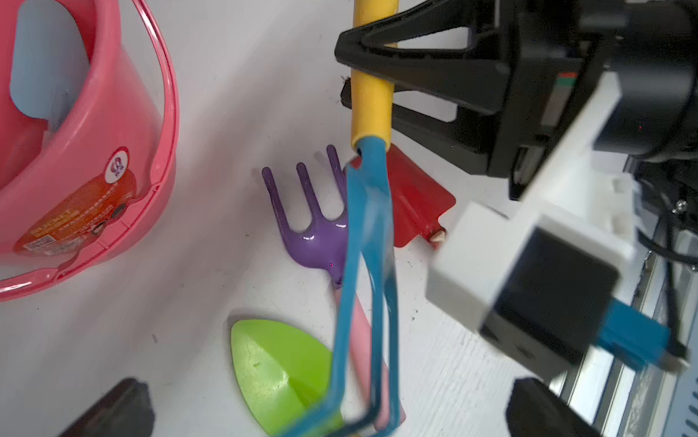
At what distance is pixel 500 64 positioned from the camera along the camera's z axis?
140 mm

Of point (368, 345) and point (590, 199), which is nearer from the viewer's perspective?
point (590, 199)

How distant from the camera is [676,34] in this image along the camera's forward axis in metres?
0.14

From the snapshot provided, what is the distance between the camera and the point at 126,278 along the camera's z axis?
33.2 cm

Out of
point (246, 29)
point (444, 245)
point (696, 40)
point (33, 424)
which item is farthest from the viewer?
point (246, 29)

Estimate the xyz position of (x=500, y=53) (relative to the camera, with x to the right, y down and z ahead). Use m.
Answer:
(0.057, -0.059, 0.144)

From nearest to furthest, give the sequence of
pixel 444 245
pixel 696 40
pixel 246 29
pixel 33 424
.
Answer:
pixel 444 245
pixel 696 40
pixel 33 424
pixel 246 29

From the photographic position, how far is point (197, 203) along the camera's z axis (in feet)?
1.15

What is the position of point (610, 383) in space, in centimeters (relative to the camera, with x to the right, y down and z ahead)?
(21.3, 12.3, 34.4)

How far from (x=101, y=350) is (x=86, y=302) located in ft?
0.13

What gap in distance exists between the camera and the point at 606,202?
133mm

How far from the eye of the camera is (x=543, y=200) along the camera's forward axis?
12.4 centimetres

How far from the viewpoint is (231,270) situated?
341 mm

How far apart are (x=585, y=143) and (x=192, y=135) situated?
0.33 metres

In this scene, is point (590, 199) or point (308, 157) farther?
point (308, 157)

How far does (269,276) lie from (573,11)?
0.28 m

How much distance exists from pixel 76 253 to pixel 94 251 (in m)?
0.01

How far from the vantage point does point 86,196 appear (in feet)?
0.72

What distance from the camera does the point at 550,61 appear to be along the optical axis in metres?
0.13

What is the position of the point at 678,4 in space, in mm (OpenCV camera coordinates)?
(129, -79, 151)

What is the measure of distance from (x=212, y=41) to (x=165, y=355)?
0.29 metres

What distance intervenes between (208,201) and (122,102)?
0.458 feet

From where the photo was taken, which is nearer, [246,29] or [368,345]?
[368,345]
